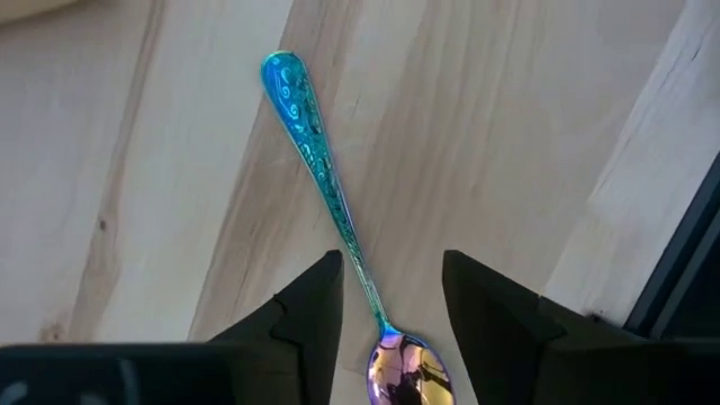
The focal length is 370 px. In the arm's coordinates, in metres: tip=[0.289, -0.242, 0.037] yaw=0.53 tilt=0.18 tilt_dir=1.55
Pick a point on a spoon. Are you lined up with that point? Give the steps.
Spoon: at (325, 188)
Spot straight below the gripper: (378, 232)
Gap right in the picture ≈ -0.021 m
Gap up in the picture ≈ 0.019 m
Picture right, in the arm's axes = (cos(yaw), sin(yaw)) = (cos(0.53), sin(0.53)) = (0.863, 0.506)
Picture up, in the arm's axes = (-sin(yaw), cos(yaw)) = (-0.506, 0.863)
Move = gap right × picture right + gap up × picture up = -0.021 × (0.863, 0.506) + 0.019 × (-0.506, 0.863) = (-0.028, 0.006) m
Goal = tip + move = (0.289, -0.242) + (-0.028, 0.006) = (0.261, -0.236) m
Length of the move = √((-0.028)² + 0.006²) = 0.029 m
Lined up (within 0.02 m)? 0.029 ≥ 0.02, so no
